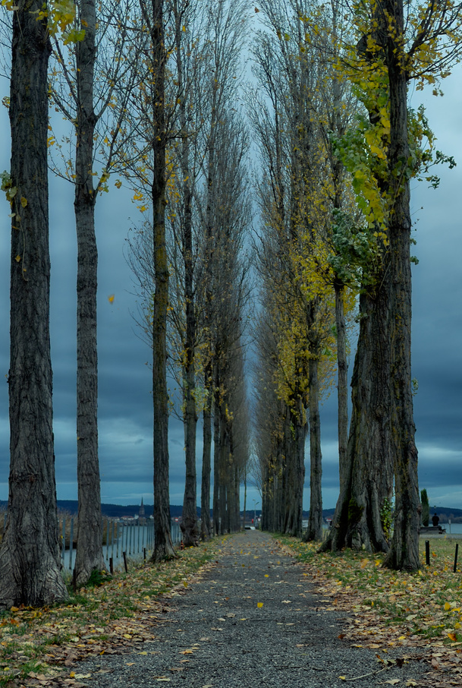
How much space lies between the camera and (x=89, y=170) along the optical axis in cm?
1076

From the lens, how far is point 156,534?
1416 cm

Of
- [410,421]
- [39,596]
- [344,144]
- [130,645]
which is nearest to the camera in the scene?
[130,645]

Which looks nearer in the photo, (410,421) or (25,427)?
(25,427)

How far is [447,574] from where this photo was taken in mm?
10053

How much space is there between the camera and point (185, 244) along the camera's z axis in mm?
20198

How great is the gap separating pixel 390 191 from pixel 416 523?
527 cm

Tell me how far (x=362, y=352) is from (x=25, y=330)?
874 cm

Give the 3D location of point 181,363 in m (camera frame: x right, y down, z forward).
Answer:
(-1.55, 0.60, 20.47)

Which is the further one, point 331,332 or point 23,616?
point 331,332

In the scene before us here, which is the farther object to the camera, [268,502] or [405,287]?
[268,502]

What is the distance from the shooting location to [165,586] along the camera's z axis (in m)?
9.95

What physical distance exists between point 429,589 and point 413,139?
7600 mm

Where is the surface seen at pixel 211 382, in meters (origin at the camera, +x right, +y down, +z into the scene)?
(-0.81, 1.56, 26.72)

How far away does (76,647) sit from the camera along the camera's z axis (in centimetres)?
548

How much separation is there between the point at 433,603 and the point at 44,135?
6.85 m

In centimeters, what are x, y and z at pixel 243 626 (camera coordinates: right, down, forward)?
(14, 299, 703)

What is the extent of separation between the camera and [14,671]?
447 centimetres

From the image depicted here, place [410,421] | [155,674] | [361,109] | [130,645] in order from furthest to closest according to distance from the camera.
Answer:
[361,109], [410,421], [130,645], [155,674]

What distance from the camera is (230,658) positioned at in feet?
18.0

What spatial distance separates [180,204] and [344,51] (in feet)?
28.2

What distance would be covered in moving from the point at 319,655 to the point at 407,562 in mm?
5234

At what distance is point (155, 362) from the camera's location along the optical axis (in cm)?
1444
